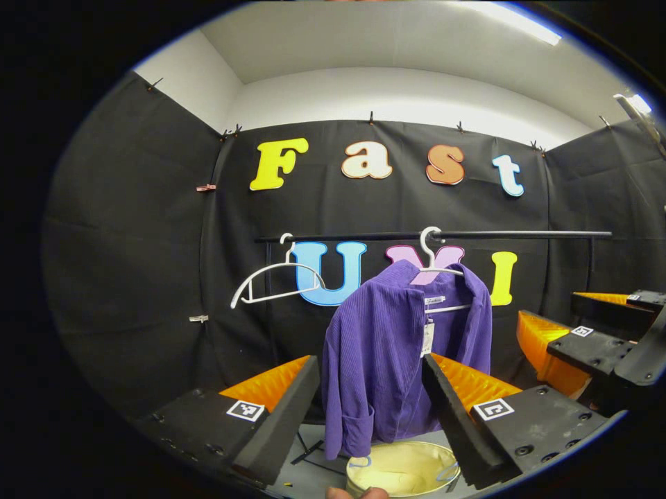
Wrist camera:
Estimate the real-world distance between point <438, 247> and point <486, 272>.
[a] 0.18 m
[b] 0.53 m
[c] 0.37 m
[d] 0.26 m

d

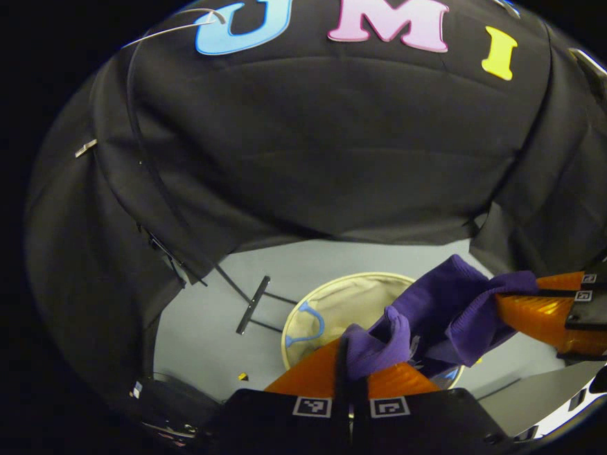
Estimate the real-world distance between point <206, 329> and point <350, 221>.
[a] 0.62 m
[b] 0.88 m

b

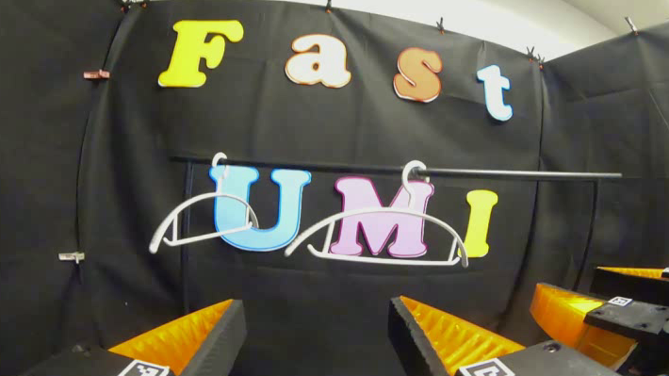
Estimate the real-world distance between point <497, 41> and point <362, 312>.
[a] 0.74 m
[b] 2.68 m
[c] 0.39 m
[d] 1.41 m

d

